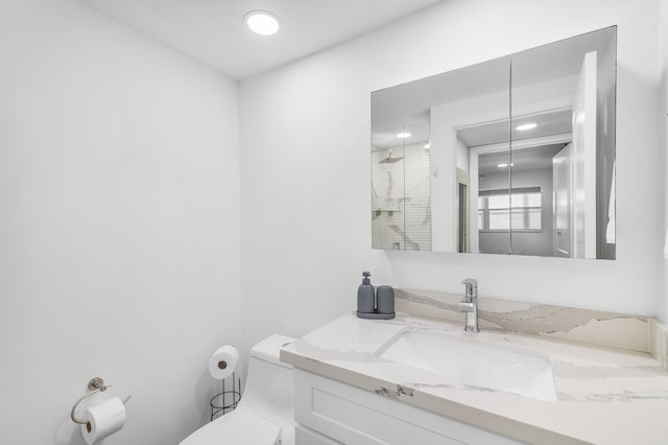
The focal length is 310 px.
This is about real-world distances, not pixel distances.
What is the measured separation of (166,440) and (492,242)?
185 centimetres

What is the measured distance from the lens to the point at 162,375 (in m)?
1.57

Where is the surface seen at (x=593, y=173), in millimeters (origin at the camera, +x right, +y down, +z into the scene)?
(843, -158, 994)

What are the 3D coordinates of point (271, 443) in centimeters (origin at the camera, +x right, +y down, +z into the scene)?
(-27, 96, 133)

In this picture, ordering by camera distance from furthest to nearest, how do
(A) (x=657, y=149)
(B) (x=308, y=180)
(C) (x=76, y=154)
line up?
(B) (x=308, y=180), (C) (x=76, y=154), (A) (x=657, y=149)

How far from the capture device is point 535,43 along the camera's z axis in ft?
3.64

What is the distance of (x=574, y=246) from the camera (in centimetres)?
102

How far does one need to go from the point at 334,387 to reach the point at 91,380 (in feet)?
3.62

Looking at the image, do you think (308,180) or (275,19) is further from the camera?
(308,180)

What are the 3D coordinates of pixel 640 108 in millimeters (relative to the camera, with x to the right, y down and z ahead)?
(960, -358, 959)

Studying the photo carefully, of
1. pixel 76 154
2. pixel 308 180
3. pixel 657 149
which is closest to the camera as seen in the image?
pixel 657 149

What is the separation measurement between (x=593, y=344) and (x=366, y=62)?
146cm

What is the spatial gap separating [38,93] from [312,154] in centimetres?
114

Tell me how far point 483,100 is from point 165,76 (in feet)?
5.05

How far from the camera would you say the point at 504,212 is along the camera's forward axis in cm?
115

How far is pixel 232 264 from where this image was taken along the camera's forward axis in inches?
76.7

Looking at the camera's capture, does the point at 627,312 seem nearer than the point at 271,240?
Yes

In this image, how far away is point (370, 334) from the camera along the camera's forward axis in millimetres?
1173

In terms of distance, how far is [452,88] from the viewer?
124cm

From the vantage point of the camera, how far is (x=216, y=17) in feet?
4.52

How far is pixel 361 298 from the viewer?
1.37 meters

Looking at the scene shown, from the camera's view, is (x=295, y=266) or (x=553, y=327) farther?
(x=295, y=266)

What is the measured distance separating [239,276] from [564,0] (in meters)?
2.03
